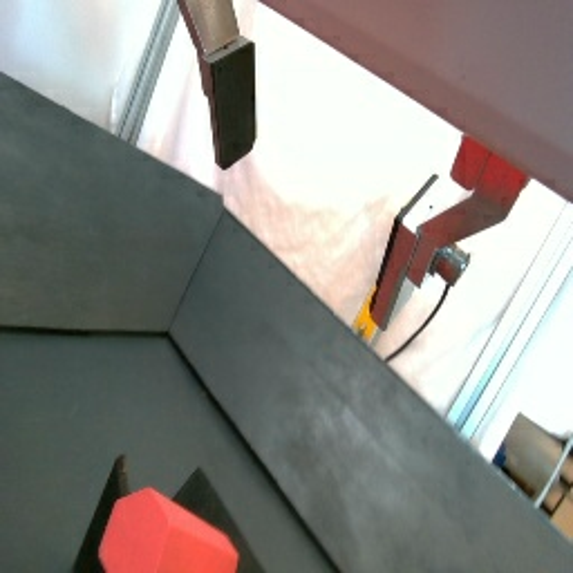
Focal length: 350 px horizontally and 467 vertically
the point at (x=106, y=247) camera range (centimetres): 45.2
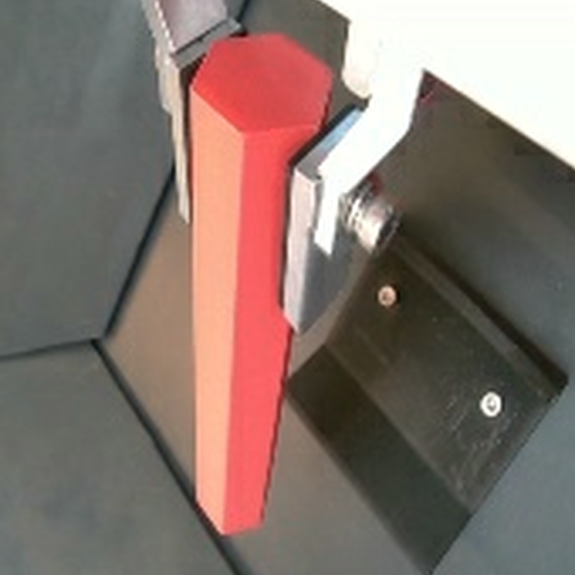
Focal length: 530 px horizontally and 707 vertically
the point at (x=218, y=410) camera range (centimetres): 16.7
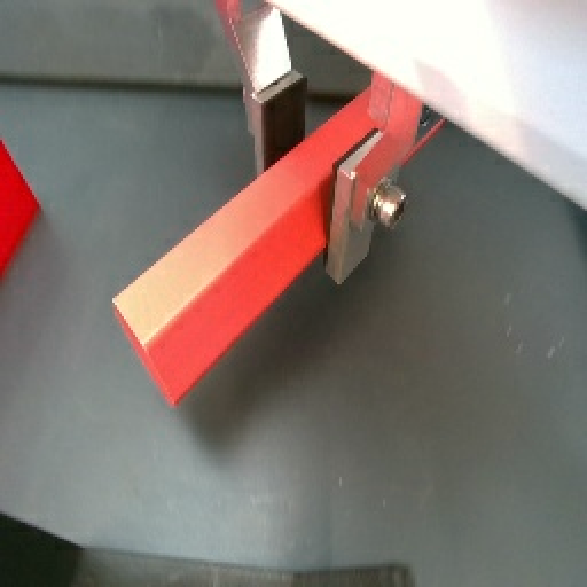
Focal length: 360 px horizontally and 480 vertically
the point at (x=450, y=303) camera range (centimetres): 16.6
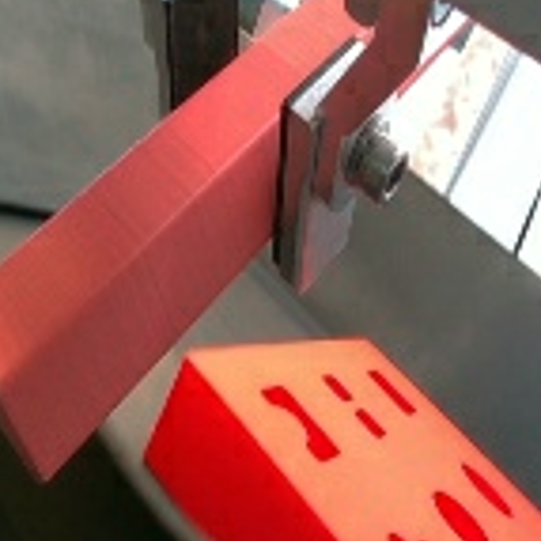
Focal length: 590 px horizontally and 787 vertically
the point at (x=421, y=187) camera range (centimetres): 58.8
